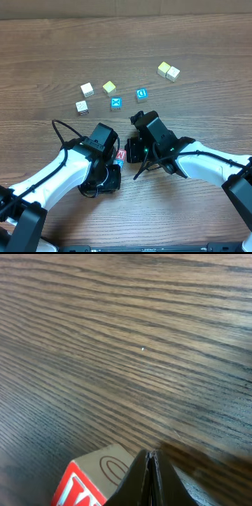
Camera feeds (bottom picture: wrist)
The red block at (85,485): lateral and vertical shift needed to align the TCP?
Just 2.5 cm left and 0.4 cm down.

